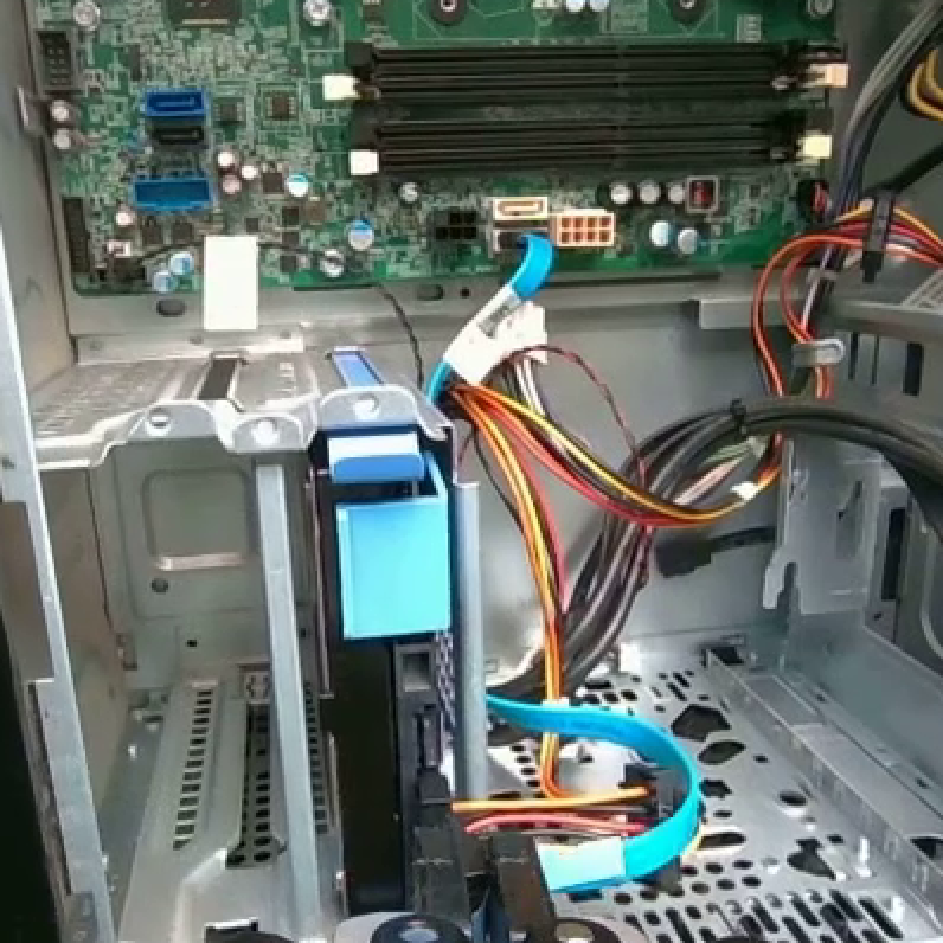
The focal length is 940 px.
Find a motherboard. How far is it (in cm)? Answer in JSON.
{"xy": [377, 103], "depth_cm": 27.4}
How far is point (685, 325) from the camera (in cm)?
32.6
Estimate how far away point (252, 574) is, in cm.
33.2
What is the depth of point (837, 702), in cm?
32.6
